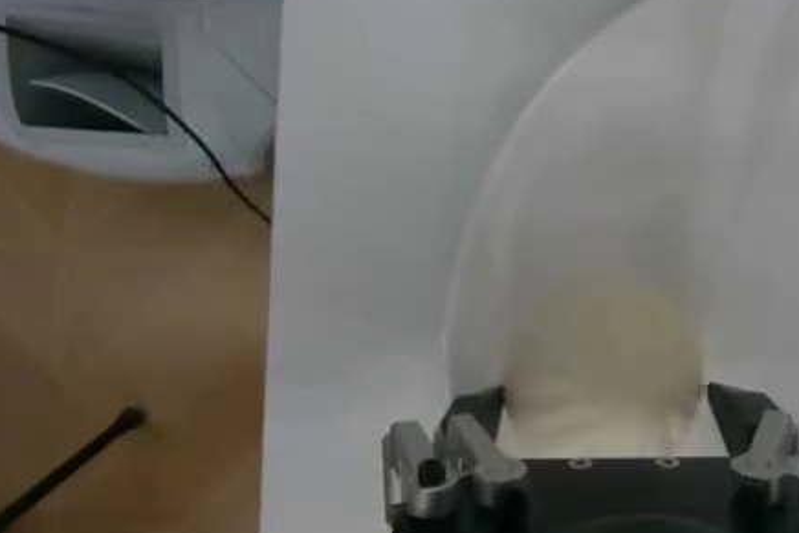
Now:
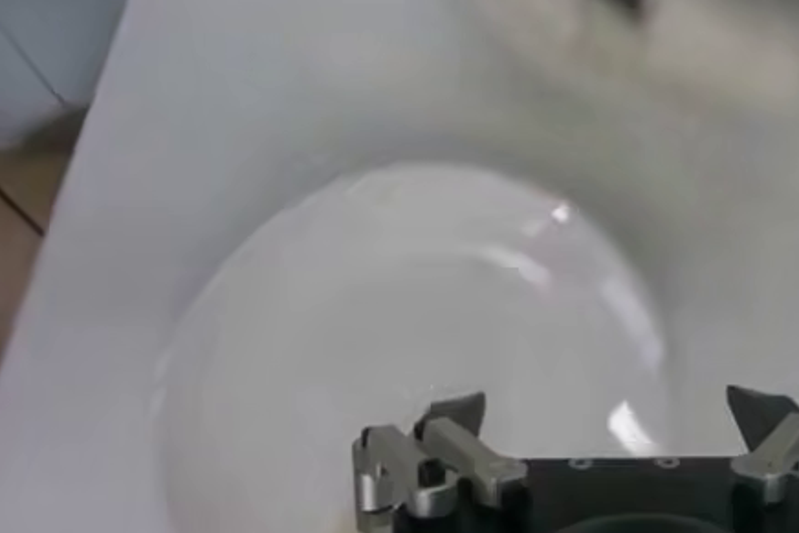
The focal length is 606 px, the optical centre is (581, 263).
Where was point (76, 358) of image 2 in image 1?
[341, 346]
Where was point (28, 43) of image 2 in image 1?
[245, 59]
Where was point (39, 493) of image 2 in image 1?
[343, 520]
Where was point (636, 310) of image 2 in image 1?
out of view
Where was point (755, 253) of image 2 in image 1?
out of view
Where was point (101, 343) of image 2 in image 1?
[364, 322]
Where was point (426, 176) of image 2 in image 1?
out of view
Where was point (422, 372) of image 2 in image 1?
[784, 298]
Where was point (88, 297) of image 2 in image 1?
[337, 264]
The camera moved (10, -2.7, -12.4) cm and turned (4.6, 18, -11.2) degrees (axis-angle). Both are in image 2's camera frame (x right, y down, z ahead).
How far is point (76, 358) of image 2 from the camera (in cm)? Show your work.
Same point in image 1: (341, 346)
Lens distortion: too large to triangulate
Depth ~ 32.4 cm
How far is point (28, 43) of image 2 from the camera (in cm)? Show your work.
Same point in image 1: (245, 59)
Lens distortion: small
Without the rotation = (245, 59) rotated by (-4.6, -18, 11.2) degrees = (10, -28)
Shift in y = -28 - 43 = -71 px
Pixels from centre = -28 - 263 = -291 px
Depth = (focal length * move down - pixels from centre * move ahead) / shift = (606 * (-2.7) - (-291) * (-12.4)) / (-71) = (-1636.2 - 3608.4) / (-71) = -5244.6 / (-71) = 73.9 cm
